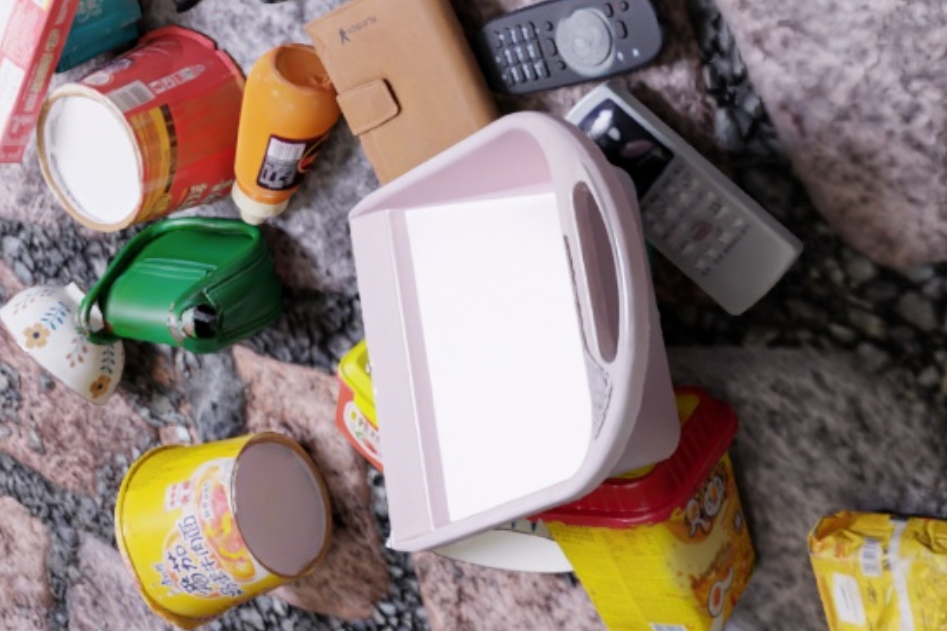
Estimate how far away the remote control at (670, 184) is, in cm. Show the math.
Edges: (572, 108), (774, 287)
Physical size across the view ≈ 15.4 cm
Size in pixels = √((774 − 572)² + (287 − 108)²) = 270 px
Focal length ≈ 1590 px
Distance = focal length × physical size ÷ size in pixels = 1590 × 15.4 ÷ 270 = 90.7 cm
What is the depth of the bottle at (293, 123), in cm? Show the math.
Edges: (291, 43), (263, 223)
Physical size across the view ≈ 12.4 cm
Size in pixels = √((291 − 263)² + (223 − 43)²) = 182 px
Distance = focal length × physical size ÷ size in pixels = 1590 × 12.4 ÷ 182 = 108.3 cm
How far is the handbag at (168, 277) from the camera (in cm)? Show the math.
Edges: (79, 303), (282, 303)
Physical size across the view ≈ 14.7 cm
Size in pixels = 282 − 79 = 203 px
Distance = focal length × physical size ÷ size in pixels = 1590 × 14.7 ÷ 203 = 115.1 cm
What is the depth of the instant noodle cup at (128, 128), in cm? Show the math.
Edges: (35, 130), (237, 130)
Physical size across the view ≈ 14.4 cm
Size in pixels = 237 − 35 = 202 px
Distance = focal length × physical size ÷ size in pixels = 1590 × 14.4 ÷ 202 = 113.3 cm
